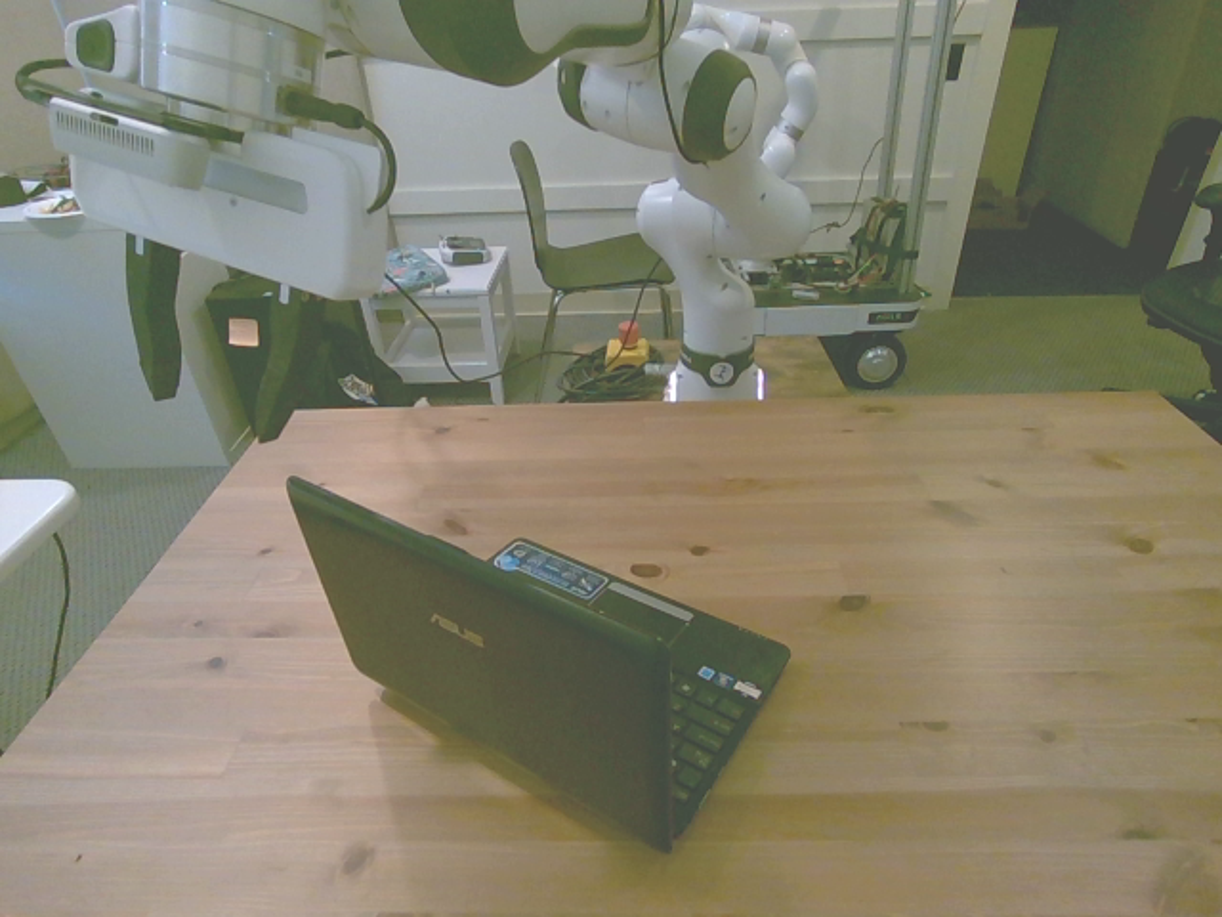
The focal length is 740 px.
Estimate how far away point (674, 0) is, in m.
0.667
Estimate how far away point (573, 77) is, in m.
0.767
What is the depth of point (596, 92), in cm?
76.3
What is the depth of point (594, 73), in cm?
75.4
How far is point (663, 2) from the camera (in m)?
0.647
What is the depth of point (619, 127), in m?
0.784
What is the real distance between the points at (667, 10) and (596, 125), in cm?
16.5
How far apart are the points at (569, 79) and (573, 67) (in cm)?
1.2
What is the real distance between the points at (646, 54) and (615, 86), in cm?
4.5
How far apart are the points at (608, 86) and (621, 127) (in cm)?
4.3
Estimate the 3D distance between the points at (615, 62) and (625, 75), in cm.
1.6
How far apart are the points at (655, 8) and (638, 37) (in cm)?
2.6
